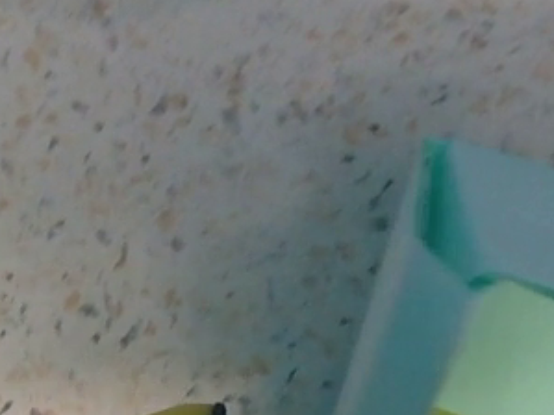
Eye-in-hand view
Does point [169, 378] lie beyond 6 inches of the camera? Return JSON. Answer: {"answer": false}
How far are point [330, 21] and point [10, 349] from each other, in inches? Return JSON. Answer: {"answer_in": 3.0}
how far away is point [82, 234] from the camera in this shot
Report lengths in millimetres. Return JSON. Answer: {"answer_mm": 122}
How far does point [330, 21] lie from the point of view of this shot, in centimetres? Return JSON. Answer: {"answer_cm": 11.3}
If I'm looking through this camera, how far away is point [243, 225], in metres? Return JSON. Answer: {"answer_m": 0.118}
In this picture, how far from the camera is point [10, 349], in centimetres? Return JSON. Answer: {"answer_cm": 12.5}
